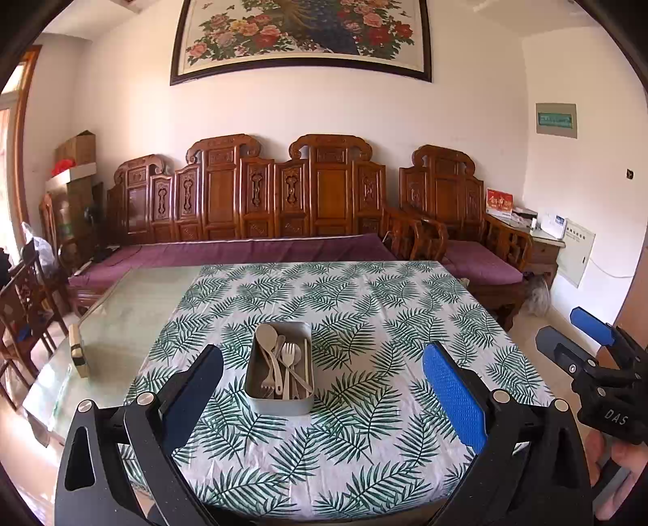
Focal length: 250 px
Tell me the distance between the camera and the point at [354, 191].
4.8 feet
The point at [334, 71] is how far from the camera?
3.9 feet
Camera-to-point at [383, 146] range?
4.7 feet
